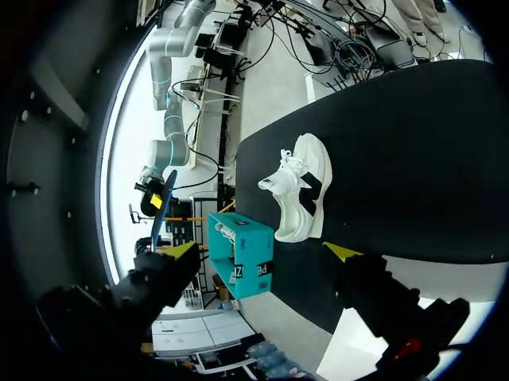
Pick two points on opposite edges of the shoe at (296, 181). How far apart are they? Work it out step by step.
Physical span ~ 24.5 cm
Opposite edges: (287, 150), (314, 237)
Span in the image = sqrt((314 - 287)**2 + (237 - 150)**2) = 91 px
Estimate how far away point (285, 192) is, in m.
0.38
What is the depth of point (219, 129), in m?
3.54
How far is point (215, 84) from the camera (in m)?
3.22
